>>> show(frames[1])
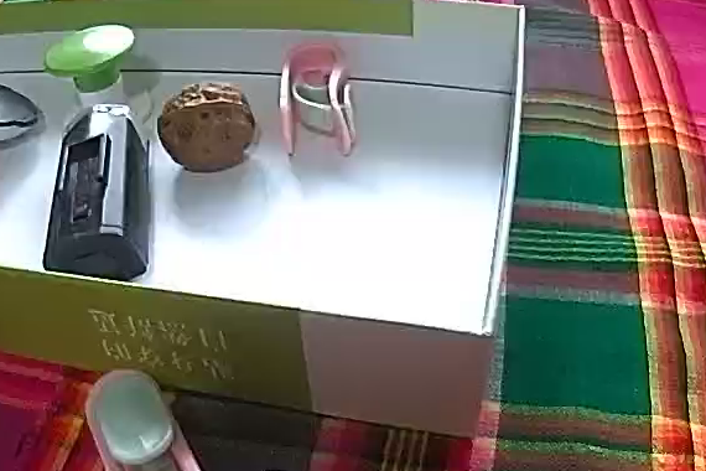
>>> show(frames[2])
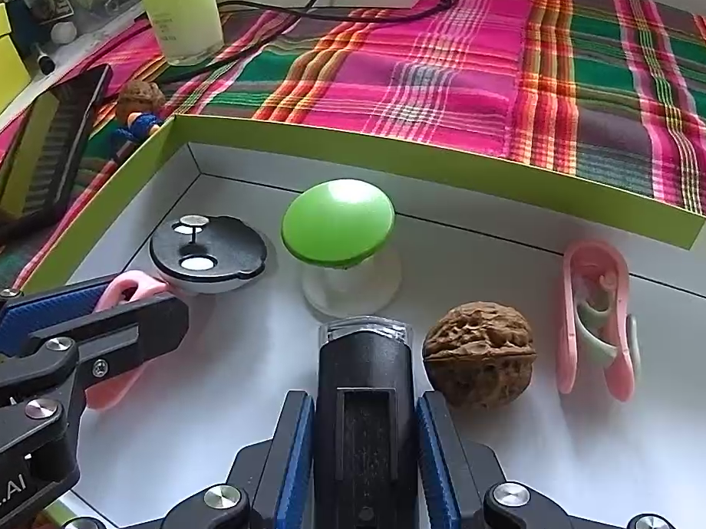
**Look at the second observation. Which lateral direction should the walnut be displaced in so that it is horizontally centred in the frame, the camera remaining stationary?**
left

